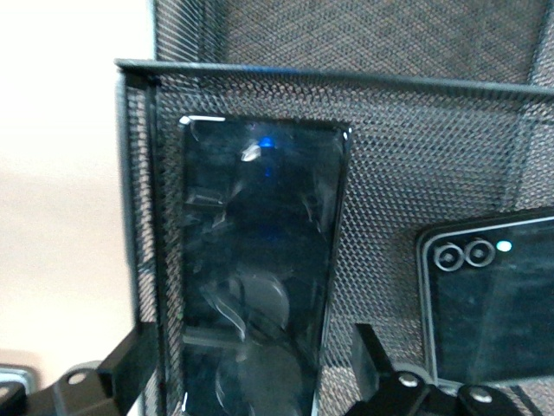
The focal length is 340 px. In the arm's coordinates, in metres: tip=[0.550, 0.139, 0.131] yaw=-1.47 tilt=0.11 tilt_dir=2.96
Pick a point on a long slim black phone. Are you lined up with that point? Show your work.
Long slim black phone: at (260, 260)
Going straight down, the gripper lands at: (263, 288)
Error right in the picture ≈ -0.002 m
Error up in the picture ≈ 0.018 m
Picture right, in the arm's axes = (cos(yaw), sin(yaw)) = (cos(-1.47), sin(-1.47)) = (0.101, -0.995)
Picture up, in the arm's axes = (-sin(yaw), cos(yaw)) = (0.995, 0.101)
Move = error right × picture right + error up × picture up = -0.002 × (0.101, -0.995) + 0.018 × (0.995, 0.101) = (0.018, 0.004) m
Goal = tip + move = (0.550, 0.139) + (0.018, 0.004) = (0.568, 0.143) m
Length of the move = √(0.018² + 0.004²) = 0.018 m
Lined up (within 0.02 m)? 0.018 < 0.02, so yes
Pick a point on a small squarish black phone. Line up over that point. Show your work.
Small squarish black phone: at (493, 303)
Going straight down, the gripper lands at: (263, 288)
Error right in the picture ≈ 0.122 m
Error up in the picture ≈ 0.007 m (measured parallel to the ground, though from here the point appears below the landing spot)
Picture right, in the arm's axes = (cos(yaw), sin(yaw)) = (cos(-1.47), sin(-1.47)) = (0.101, -0.995)
Picture up, in the arm's axes = (-sin(yaw), cos(yaw)) = (0.995, 0.101)
Move = error right × picture right + error up × picture up = 0.122 × (0.101, -0.995) + 0.007 × (0.995, 0.101) = (0.019, -0.121) m
Goal = tip + move = (0.550, 0.139) + (0.019, -0.121) = (0.569, 0.018) m
Length of the move = √(0.019² + (-0.121)²) = 0.122 m
Already lined up (within 0.02 m)? 0.122 ≥ 0.02, so no
